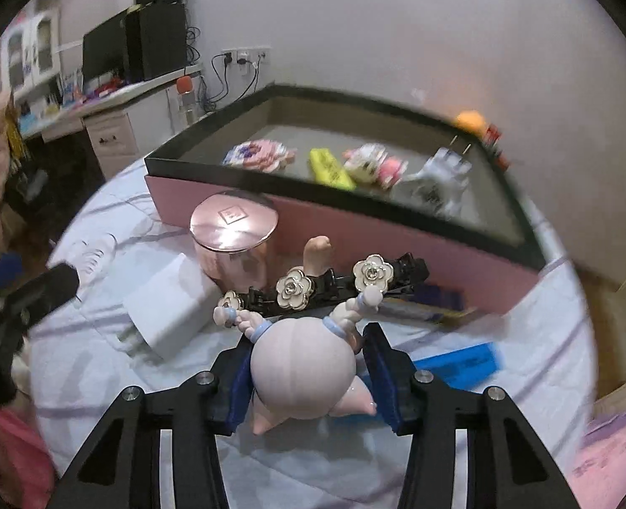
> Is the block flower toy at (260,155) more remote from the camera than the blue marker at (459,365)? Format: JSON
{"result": true}
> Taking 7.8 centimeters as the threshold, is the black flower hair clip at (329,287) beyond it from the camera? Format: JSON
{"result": true}
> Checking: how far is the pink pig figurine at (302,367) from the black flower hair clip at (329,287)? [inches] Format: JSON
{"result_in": 1.3}
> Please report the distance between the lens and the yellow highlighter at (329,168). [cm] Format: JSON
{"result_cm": 22.2}
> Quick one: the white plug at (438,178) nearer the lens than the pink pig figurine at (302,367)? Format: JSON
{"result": false}
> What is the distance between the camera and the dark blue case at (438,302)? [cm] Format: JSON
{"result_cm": 14.3}
